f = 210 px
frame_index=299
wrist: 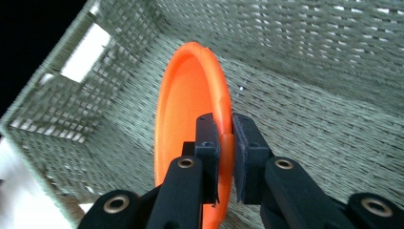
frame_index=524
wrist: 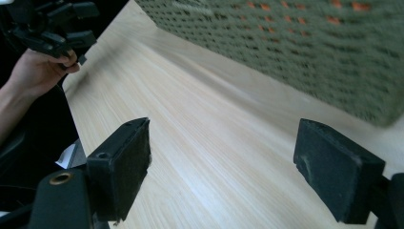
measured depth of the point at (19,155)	0.42 meters
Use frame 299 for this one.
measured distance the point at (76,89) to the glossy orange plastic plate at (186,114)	0.18 meters
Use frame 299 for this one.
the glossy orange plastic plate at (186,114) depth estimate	0.21 meters
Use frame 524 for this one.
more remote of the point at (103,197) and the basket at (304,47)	the basket at (304,47)
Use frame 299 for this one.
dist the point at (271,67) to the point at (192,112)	0.13 meters
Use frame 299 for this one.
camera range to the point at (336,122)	0.21 meters
